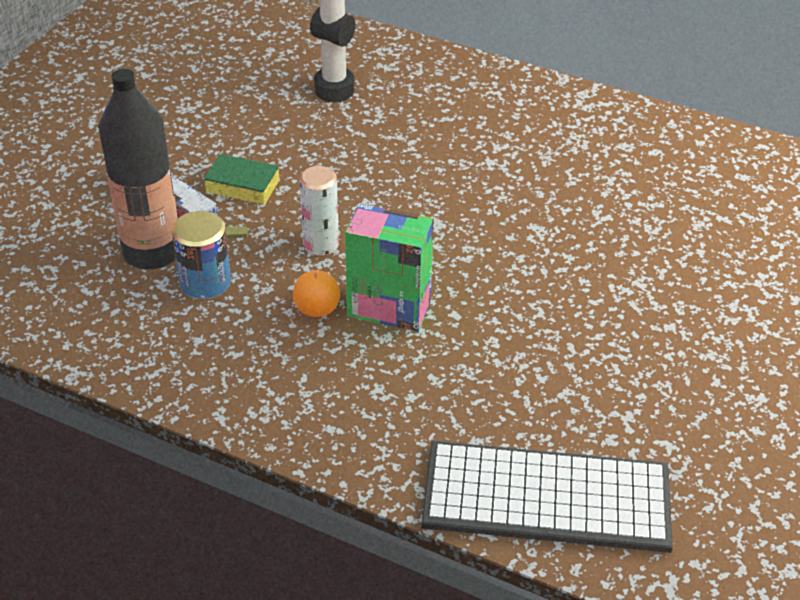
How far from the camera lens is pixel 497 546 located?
5.032 ft

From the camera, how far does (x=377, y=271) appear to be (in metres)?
1.730

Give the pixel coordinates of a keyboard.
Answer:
[548,496]

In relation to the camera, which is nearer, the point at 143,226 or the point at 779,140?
the point at 143,226

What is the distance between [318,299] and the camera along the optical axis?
1.766 metres

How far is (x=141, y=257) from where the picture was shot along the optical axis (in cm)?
185.7

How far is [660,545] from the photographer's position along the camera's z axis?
152.2cm

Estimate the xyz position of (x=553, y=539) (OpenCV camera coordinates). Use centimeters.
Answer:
(18.5, 28.8, 153.5)

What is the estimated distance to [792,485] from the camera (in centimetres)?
160.4

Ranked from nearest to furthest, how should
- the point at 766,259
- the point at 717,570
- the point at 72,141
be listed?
1. the point at 717,570
2. the point at 766,259
3. the point at 72,141

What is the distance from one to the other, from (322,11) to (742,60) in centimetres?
208.8

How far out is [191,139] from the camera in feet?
6.882

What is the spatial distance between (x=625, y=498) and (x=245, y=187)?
774 mm

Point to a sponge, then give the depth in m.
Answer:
[242,179], 1.977 m

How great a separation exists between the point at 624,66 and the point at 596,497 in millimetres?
2430

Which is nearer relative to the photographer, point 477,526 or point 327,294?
point 477,526

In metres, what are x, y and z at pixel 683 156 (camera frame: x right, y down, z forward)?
(0.462, -0.234, 2.081)

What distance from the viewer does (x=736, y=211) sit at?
1.983 m

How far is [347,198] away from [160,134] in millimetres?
360
